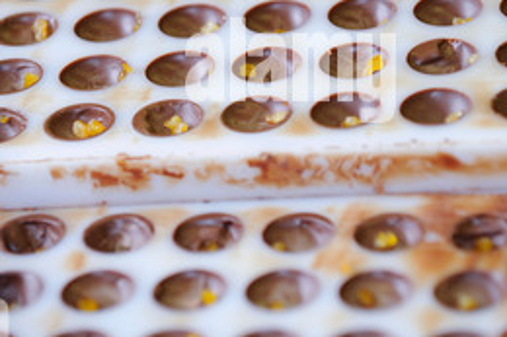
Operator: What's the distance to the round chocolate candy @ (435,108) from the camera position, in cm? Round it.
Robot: 82 centimeters
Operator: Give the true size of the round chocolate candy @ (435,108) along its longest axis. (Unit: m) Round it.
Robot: 0.03 meters
